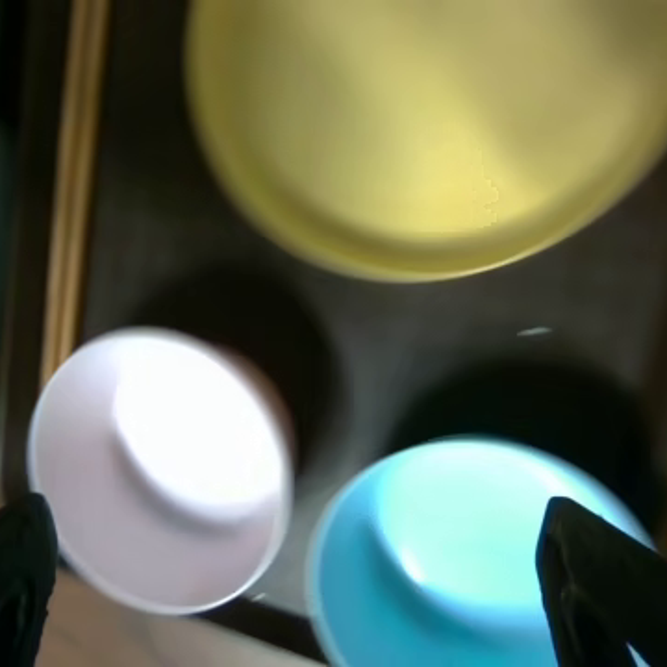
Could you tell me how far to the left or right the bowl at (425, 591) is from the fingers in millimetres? right: 59 mm
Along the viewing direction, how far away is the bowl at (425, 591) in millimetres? 263 mm
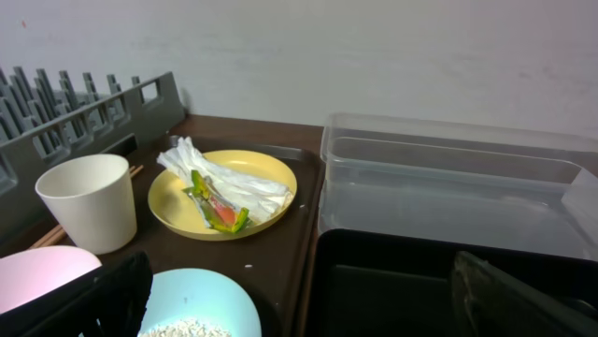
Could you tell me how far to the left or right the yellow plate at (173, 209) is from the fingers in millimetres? left: 153 mm
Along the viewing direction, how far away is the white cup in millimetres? 279 mm
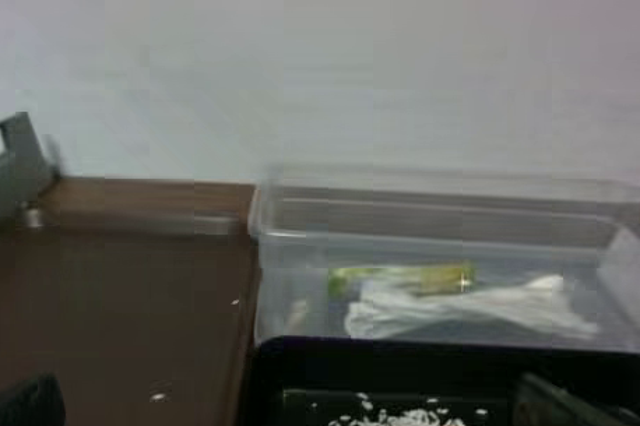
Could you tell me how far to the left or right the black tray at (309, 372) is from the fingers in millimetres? right: 19 mm
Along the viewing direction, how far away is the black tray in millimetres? 304 mm
